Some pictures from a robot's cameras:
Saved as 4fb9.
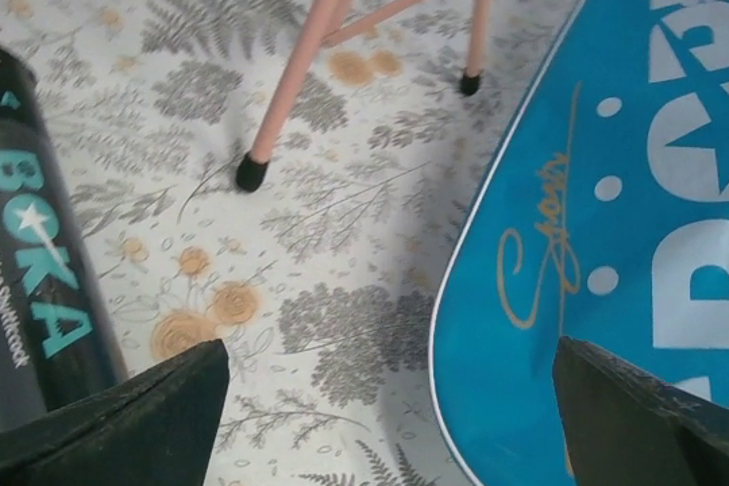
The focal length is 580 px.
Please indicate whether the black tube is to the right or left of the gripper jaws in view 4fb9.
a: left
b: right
a
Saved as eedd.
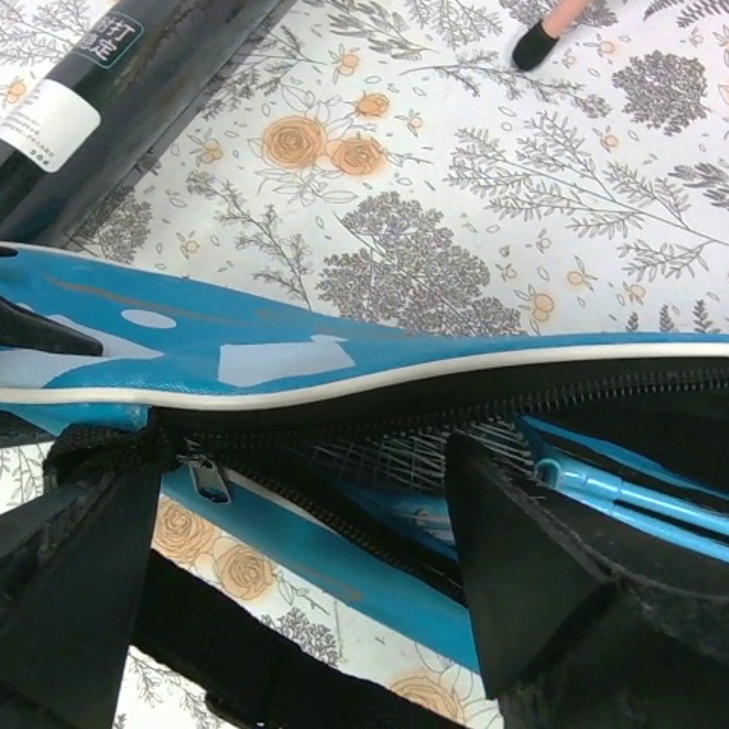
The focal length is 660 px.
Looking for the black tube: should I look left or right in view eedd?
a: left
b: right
a
